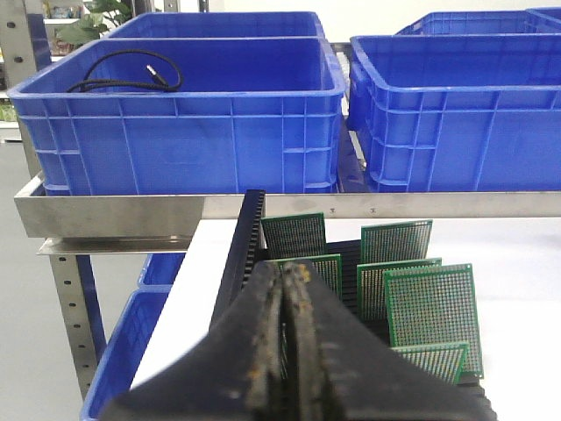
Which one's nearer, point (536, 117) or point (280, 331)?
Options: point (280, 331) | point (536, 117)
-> point (280, 331)
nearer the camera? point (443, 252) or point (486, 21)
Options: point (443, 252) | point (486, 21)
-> point (443, 252)
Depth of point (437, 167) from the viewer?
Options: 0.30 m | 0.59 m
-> 0.59 m
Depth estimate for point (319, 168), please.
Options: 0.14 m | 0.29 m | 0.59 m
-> 0.59 m
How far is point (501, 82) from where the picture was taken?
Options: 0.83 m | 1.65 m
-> 0.83 m
